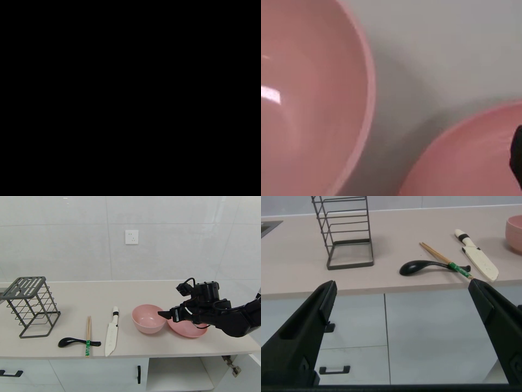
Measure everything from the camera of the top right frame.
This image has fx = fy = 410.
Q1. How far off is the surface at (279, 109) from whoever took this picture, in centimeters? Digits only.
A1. 23.5

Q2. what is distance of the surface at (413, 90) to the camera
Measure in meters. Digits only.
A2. 0.244

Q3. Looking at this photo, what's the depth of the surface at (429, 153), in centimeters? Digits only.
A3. 20.5

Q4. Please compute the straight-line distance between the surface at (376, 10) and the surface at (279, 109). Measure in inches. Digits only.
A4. 3.5

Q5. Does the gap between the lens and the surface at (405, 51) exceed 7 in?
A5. Yes

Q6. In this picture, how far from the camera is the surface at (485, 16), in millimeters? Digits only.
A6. 268

